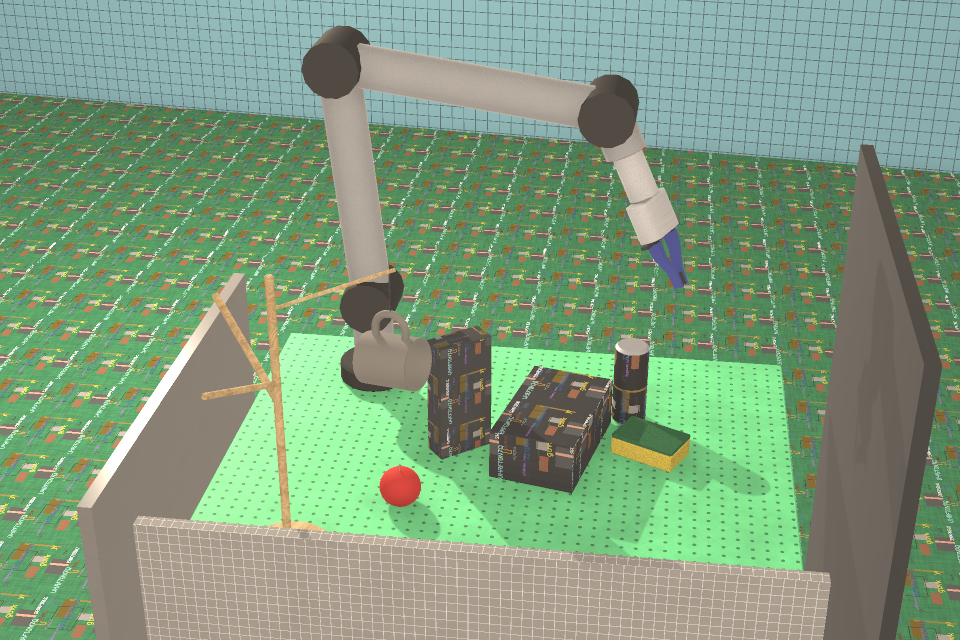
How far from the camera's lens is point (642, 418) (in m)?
2.264

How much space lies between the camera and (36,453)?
3339 millimetres

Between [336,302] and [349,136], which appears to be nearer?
[349,136]

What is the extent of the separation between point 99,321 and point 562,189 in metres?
1.640

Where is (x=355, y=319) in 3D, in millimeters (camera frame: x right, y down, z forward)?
(-200, -1, 2308)

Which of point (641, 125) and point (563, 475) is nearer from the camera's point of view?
point (563, 475)

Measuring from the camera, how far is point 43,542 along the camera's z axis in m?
3.030

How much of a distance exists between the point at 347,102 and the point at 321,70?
0.214 feet

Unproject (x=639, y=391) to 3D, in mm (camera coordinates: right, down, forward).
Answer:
(248, 111, 2234)

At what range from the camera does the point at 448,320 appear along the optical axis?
3947 millimetres

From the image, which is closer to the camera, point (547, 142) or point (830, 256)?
point (830, 256)

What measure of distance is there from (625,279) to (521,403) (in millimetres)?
2059

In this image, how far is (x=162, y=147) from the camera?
5.148 meters

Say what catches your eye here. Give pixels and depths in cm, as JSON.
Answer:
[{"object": "box", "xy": [550, 429], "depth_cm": 210.4}, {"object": "mug", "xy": [392, 356], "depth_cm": 179.1}]

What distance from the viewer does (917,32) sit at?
476.3 cm

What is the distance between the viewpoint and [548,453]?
207.9cm

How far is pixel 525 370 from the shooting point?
2424 millimetres

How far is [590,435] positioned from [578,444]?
0.069 meters
